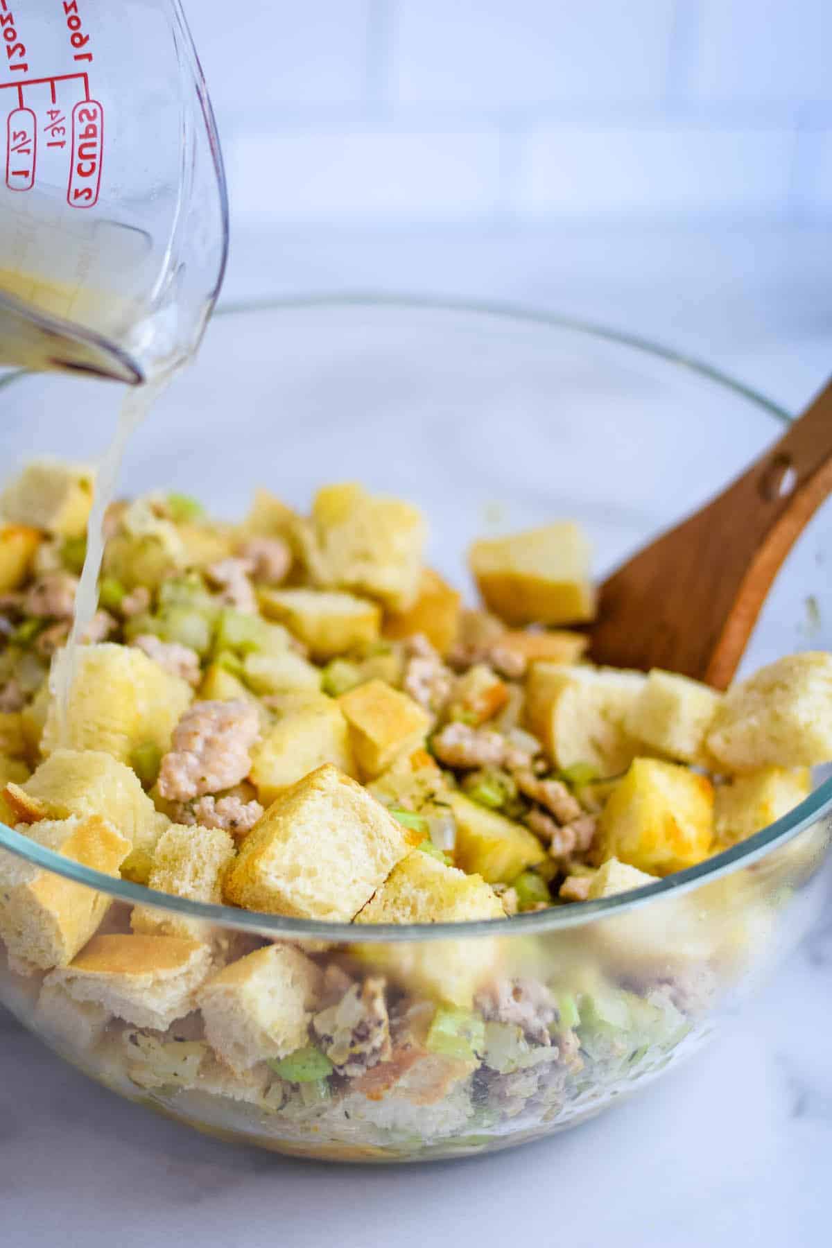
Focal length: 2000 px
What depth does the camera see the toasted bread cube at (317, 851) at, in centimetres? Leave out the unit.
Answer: 41.5
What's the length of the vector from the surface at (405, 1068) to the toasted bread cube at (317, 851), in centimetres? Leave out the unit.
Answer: 4.9
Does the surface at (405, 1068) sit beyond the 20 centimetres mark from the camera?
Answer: yes
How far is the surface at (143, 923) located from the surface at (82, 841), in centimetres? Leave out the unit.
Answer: 2.9
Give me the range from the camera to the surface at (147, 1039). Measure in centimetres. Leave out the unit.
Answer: 40.4
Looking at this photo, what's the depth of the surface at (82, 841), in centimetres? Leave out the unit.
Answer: 41.2
